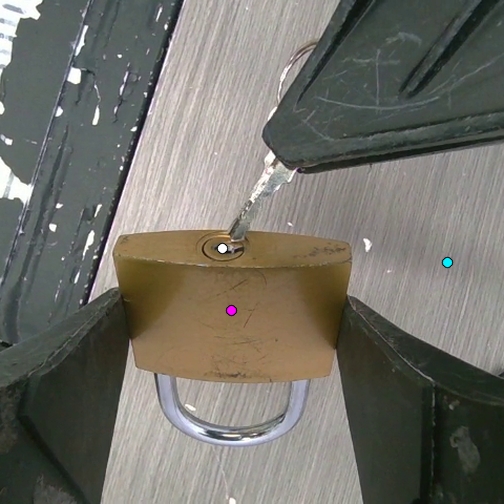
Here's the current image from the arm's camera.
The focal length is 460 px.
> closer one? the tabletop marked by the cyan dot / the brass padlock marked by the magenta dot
The brass padlock
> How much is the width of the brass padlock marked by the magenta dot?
6.4cm
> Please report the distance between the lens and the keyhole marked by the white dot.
12.7cm
